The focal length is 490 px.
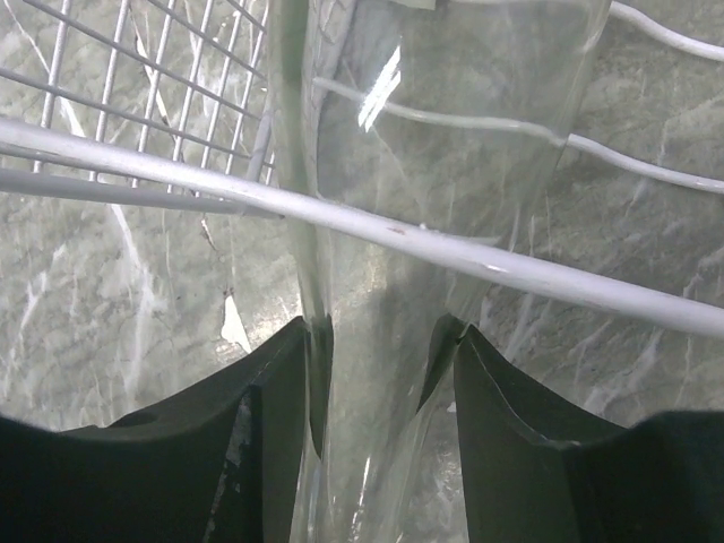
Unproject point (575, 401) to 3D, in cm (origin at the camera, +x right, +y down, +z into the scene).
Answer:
(7.5, 4.6, 16.8)

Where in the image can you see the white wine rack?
[548,277]

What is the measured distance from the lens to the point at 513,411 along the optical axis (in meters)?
0.078

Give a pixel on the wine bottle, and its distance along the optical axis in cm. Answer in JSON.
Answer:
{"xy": [423, 148], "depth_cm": 16.8}

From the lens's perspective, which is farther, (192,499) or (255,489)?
(255,489)

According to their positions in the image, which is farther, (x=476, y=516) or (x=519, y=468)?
(x=476, y=516)

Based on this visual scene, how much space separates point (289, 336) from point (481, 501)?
0.196 feet

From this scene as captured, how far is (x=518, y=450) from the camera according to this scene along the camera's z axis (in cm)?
6.1

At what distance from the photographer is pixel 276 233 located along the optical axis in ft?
0.633

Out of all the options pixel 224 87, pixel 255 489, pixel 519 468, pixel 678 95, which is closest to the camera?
pixel 519 468

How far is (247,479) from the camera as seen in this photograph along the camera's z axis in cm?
8.5

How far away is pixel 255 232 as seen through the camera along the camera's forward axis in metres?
0.195

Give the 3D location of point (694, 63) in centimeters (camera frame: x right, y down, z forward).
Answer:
(11.0, -6.9, 15.3)

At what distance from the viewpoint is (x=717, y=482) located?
0.095 feet

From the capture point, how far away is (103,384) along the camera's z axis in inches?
8.48

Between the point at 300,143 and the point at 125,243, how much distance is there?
8.9 centimetres

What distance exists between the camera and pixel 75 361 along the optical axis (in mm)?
218

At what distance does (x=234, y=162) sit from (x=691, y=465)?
0.189 m

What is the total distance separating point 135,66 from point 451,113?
5.20 inches
